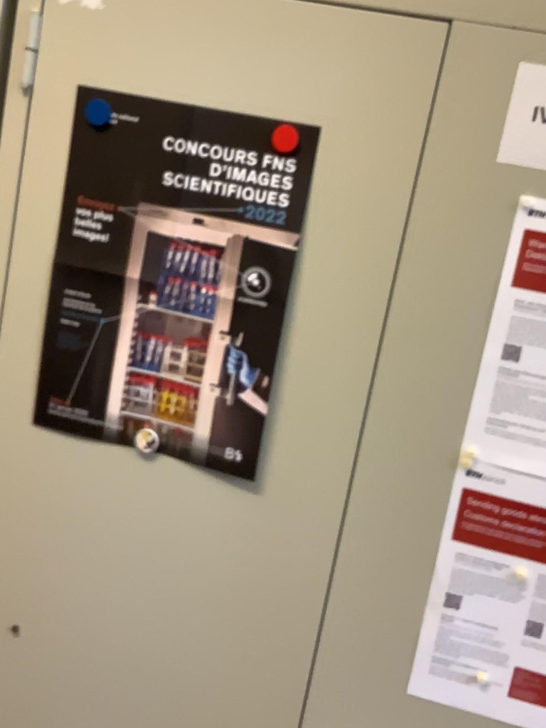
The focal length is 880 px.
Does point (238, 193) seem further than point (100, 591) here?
No

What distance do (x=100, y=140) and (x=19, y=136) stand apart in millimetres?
108

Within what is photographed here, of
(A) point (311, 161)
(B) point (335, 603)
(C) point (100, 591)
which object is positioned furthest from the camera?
(C) point (100, 591)

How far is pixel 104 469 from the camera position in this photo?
110 cm

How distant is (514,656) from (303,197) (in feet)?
1.89

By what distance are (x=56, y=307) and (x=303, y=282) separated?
310 millimetres

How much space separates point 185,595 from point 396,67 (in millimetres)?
677

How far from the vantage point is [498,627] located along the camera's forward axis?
102cm

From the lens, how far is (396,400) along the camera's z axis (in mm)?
1000

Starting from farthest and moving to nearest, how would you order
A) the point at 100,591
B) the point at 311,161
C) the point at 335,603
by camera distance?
the point at 100,591 → the point at 335,603 → the point at 311,161

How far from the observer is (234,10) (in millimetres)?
959

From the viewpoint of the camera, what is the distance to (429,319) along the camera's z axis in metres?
0.98

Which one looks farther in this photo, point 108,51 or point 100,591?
point 100,591

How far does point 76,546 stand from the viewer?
113cm

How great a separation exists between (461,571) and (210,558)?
30 cm

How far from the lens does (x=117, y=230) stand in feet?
3.39

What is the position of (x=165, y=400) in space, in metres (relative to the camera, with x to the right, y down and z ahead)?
(-0.13, 0.04, 1.06)

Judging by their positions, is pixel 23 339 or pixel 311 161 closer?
pixel 311 161

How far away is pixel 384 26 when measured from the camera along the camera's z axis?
3.04 feet

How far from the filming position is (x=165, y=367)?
1051 millimetres

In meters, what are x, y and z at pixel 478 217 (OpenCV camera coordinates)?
(0.22, -0.16, 0.94)

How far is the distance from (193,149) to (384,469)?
430 mm

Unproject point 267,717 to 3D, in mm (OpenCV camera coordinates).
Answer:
(-7, 436, 1112)
